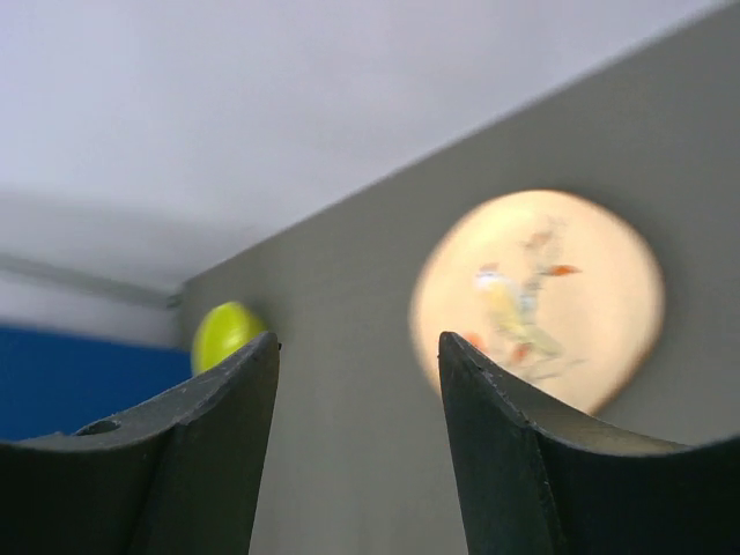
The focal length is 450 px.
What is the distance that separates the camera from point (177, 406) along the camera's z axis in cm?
8.5

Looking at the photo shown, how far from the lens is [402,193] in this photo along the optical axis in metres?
0.530

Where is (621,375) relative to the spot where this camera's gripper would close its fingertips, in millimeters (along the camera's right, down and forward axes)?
(178, 45, 162)

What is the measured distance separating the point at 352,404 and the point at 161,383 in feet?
1.159

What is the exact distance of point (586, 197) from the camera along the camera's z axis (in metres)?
0.384

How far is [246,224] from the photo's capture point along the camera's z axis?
0.655 m

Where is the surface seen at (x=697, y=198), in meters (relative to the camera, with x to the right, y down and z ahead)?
(0.241, -0.061, 0.329)

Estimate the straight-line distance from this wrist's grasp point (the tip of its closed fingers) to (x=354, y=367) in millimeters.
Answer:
370

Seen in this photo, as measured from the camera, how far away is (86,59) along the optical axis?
0.380m

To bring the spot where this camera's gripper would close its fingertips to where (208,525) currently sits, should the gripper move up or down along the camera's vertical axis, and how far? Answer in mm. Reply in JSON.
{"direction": "down", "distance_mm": 25}

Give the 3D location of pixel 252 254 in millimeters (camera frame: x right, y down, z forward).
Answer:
(-184, -41, 712)

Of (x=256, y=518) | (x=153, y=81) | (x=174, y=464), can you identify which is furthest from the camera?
(x=256, y=518)

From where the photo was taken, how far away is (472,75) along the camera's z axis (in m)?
0.413

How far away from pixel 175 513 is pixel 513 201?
38.5 cm

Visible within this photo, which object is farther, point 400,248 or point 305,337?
point 305,337

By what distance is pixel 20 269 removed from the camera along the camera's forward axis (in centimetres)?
72.9

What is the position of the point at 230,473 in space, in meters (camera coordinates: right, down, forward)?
(-0.030, 0.041, 0.095)

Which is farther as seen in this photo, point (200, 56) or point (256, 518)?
point (256, 518)

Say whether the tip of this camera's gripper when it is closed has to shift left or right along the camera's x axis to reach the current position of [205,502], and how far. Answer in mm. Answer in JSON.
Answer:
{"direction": "left", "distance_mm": 26}

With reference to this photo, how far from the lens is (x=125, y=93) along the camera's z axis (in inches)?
16.41

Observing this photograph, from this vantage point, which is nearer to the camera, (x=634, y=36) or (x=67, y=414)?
(x=634, y=36)

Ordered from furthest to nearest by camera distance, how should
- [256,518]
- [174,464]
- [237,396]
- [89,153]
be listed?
[256,518]
[89,153]
[237,396]
[174,464]

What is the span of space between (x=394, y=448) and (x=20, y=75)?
48.3 cm

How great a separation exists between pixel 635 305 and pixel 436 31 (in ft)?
0.866

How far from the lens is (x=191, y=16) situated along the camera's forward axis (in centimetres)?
34.8

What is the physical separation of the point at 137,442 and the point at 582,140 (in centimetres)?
42.9

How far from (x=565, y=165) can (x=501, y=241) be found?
3.48 inches
